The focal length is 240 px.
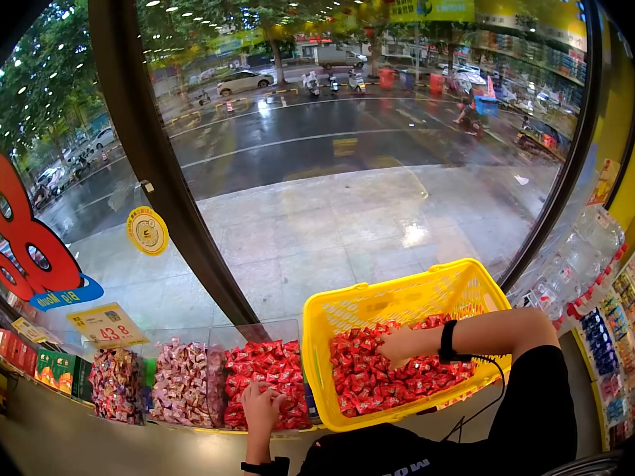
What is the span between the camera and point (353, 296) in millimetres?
541

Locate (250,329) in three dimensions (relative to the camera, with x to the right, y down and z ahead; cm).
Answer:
(-21.7, 29.7, 73.3)

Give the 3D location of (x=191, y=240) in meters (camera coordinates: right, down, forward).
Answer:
(-0.273, 0.003, 0.478)

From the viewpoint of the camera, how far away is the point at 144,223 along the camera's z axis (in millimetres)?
322

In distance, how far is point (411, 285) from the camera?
55.6 cm

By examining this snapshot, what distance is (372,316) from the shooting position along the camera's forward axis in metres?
0.613

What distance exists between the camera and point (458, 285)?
593mm

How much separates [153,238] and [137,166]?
0.434ft

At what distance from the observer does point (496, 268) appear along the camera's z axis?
1.966 metres

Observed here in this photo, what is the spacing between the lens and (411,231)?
2363 mm

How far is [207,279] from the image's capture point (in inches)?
22.08

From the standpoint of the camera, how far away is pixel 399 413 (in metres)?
0.332

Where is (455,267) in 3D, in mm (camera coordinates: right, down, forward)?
(343, 71, 533)
